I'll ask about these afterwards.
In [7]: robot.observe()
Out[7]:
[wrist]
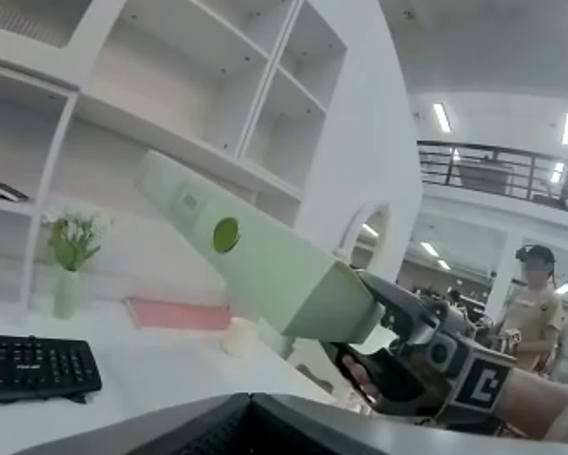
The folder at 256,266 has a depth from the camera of 175 millimetres.
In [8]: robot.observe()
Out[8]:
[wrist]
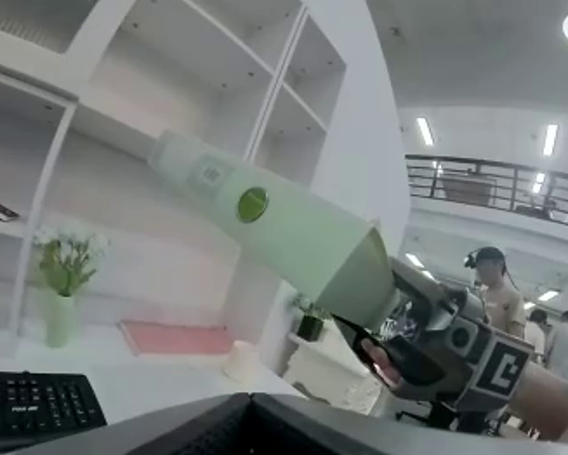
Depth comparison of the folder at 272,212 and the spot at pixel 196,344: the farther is the spot at pixel 196,344.
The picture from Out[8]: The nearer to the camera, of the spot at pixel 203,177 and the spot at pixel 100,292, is the spot at pixel 203,177.
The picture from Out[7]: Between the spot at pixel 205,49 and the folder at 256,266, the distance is 784 millimetres.
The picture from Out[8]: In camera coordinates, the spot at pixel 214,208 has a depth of 225 millimetres.
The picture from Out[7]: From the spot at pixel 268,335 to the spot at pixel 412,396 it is 1139 millimetres.
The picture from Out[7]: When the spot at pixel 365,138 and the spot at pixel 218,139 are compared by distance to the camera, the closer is the spot at pixel 218,139.
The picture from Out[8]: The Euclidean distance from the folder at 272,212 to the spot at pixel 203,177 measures 99 millimetres.
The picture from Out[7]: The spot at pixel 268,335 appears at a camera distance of 1246 millimetres.
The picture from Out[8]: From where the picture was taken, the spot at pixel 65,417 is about 235 millimetres away.
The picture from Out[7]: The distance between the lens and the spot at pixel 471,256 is 4134 millimetres.
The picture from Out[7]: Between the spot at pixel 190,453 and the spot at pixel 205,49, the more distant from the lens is the spot at pixel 205,49.
